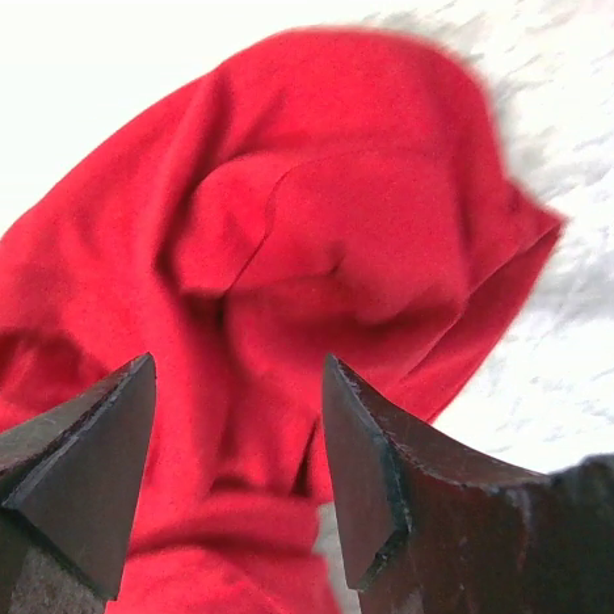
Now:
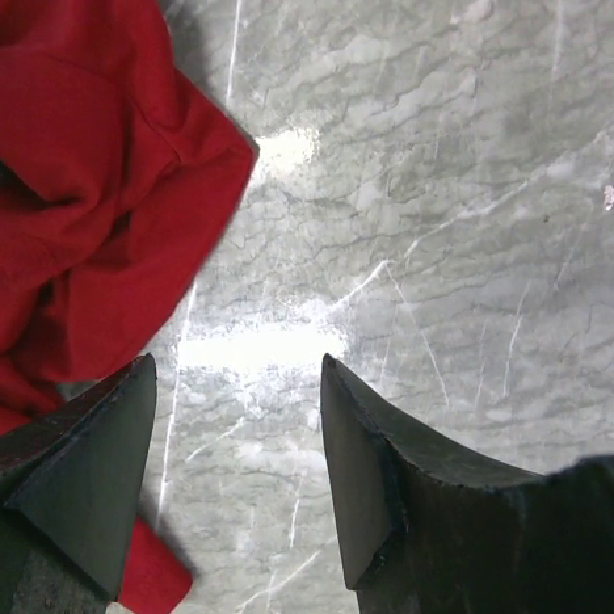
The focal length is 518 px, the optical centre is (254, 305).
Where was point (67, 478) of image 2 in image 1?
on the gripper
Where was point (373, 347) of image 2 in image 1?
hidden
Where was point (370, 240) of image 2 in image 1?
hidden
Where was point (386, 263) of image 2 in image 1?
hidden
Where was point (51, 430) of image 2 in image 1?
on the gripper
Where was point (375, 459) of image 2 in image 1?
on the gripper
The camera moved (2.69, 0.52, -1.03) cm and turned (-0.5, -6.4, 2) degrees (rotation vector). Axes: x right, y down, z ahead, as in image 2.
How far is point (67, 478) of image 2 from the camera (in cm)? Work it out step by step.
Match in image 1: it moves with the camera, so can't triangulate
Depth by eye ≈ 8.2 cm
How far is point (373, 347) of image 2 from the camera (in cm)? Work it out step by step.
Match in image 1: hidden, so can't triangulate
Depth by eye ≈ 23.0 cm
